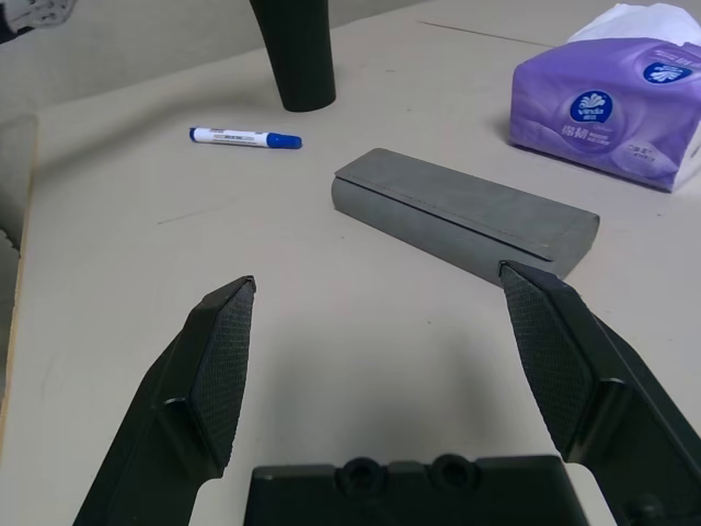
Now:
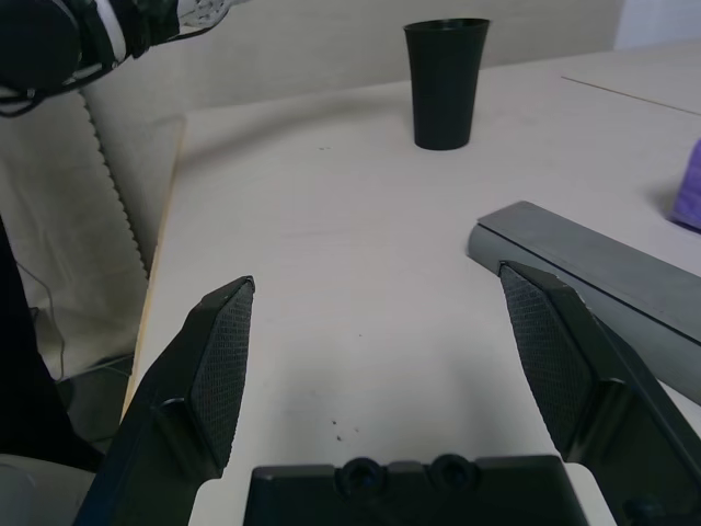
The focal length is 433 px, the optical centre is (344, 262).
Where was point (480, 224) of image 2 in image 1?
[338, 176]
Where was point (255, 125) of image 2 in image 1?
[119, 115]
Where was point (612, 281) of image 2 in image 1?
[452, 207]
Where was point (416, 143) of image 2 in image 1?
[286, 108]
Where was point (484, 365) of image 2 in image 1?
[354, 306]
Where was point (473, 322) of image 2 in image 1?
[343, 270]
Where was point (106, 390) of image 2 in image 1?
hidden
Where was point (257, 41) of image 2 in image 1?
[109, 22]
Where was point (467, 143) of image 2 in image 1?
[334, 100]
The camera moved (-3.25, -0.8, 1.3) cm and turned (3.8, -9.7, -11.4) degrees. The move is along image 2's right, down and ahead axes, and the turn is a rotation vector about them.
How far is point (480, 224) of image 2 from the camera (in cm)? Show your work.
Same point in image 1: (338, 176)
Lens distortion: small
Corrected for the turn = (338, 176) rotated by (-3.8, 9.7, 11.4) degrees = (426, 212)
Parallax in x = 426 - 480 = -54 px
Pixels from centre = 426 - 344 = 82 px
Depth = (focal length · move right - pixels from centre · move ahead) / parallax = (433 · (-3.25) - 82 · 1.3) / (-54) = (-1407.25 - 106.6) / (-54) = -1513.85 / (-54) = 28.0 cm
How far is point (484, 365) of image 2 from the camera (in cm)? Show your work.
Same point in image 1: (354, 306)
Lens distortion: small
Corrected for the turn = (354, 306) rotated by (-3.8, 9.7, 11.4) degrees = (416, 345)
Parallax in x = 416 - 484 = -68 px
Pixels from centre = 416 - 344 = 72 px
Depth = (focal length · move right - pixels from centre · move ahead) / parallax = (433 · (-3.25) - 72 · 1.3) / (-68) = (-1407.25 - 93.6) / (-68) = -1500.85 / (-68) = 22.1 cm
